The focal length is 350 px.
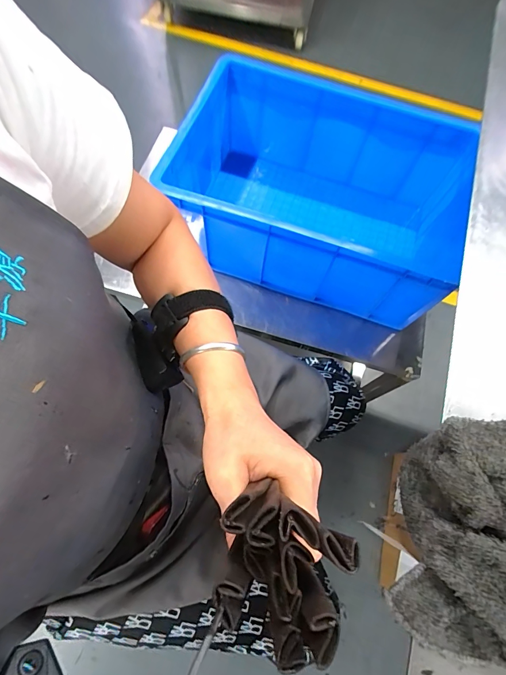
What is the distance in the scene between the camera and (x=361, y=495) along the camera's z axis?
3.547ft

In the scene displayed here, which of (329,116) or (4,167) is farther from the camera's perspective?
(329,116)

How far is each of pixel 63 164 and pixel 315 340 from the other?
0.563 metres

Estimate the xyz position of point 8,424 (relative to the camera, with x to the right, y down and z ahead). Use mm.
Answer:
(-107, 38, 151)

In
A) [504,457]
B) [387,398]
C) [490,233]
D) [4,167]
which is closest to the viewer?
[4,167]

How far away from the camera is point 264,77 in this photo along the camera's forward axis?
2.383ft

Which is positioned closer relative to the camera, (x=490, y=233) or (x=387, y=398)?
(x=490, y=233)

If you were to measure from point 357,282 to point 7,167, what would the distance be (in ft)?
1.850

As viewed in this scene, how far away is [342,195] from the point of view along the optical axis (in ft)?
2.964

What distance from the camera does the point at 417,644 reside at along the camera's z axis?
199mm

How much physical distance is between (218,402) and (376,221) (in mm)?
755

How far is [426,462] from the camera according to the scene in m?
0.230

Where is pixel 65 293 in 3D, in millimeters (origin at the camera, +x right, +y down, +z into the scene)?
(-96, -23, 177)

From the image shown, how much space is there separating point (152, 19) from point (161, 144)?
1.775m

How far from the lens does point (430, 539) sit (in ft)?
0.691

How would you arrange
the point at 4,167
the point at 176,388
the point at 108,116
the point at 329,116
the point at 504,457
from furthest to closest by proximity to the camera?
the point at 329,116
the point at 176,388
the point at 108,116
the point at 504,457
the point at 4,167

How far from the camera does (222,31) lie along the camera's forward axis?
2062 mm

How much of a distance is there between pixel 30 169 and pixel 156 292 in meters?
0.148

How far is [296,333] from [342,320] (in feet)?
0.350

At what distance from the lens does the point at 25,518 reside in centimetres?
16.7

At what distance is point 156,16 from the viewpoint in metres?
2.021

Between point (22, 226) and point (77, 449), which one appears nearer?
point (22, 226)

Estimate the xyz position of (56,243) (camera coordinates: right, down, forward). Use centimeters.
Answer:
(-10.3, -4.9, 18.0)
